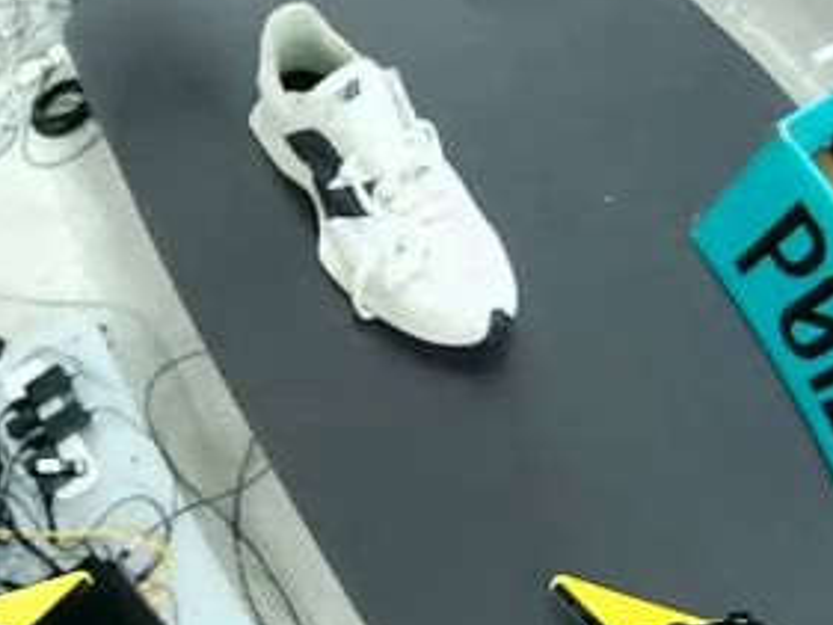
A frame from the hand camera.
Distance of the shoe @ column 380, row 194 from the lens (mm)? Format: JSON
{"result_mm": 412}
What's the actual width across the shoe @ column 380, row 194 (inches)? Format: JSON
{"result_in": 4.1}
